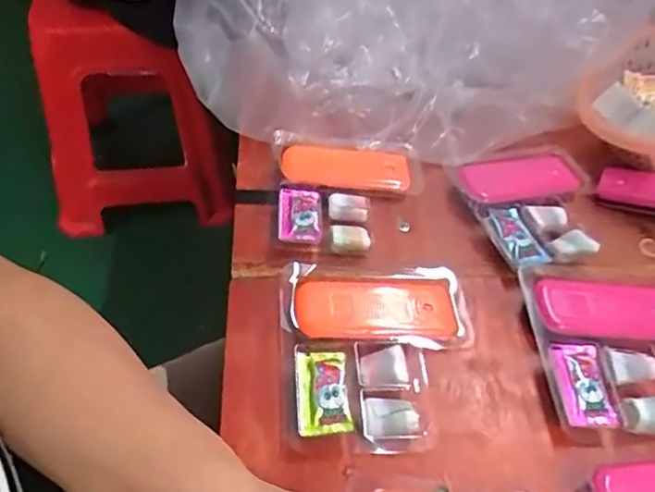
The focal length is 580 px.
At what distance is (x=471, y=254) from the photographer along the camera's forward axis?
0.44 m

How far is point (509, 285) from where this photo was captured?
0.42 m

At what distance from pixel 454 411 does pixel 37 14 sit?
40.21 inches

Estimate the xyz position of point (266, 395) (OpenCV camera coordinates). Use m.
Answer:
(-0.040, 0.098, 0.380)

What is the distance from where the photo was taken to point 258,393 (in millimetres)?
381

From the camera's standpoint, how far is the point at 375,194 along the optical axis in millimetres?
477

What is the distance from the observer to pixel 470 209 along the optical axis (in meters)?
0.47

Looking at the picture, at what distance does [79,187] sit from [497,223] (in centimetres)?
96.8

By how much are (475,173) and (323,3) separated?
0.662 feet

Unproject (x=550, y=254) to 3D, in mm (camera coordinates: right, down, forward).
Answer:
(165, 6, 429)

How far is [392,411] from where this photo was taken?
0.34 meters

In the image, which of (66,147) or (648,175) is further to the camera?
(66,147)

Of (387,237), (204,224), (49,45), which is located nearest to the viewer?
(387,237)

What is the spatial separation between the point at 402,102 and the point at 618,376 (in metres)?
0.29

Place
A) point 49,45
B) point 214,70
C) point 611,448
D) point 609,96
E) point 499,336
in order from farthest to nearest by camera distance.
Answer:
point 49,45
point 214,70
point 609,96
point 499,336
point 611,448

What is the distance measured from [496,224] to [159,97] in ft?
3.20

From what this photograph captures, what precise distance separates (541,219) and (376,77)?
186mm

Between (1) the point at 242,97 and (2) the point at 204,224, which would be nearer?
(1) the point at 242,97

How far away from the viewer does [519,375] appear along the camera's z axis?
1.238 feet

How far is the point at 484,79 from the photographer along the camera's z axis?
0.55 meters

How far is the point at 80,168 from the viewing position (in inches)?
44.69

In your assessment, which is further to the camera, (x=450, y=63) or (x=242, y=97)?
(x=450, y=63)

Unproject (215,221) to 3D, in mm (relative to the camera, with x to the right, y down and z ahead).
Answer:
(-240, -52, 1240)
